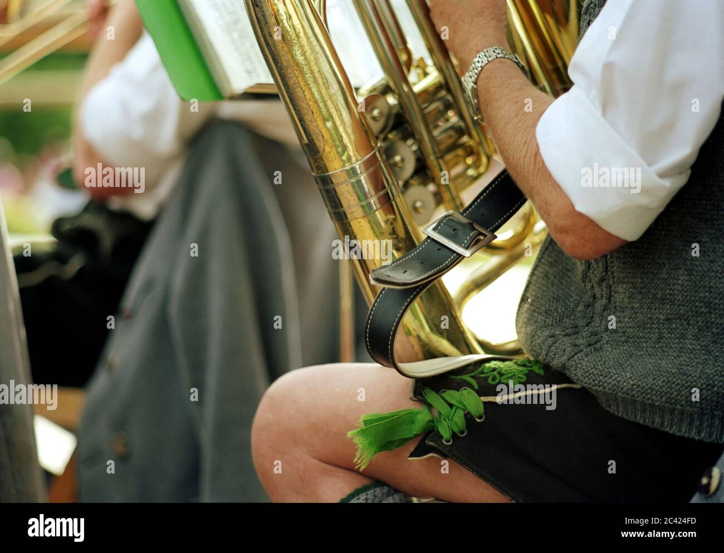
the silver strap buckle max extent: 0.07 m
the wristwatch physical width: 0.07 m
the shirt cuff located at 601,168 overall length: 0.15 m
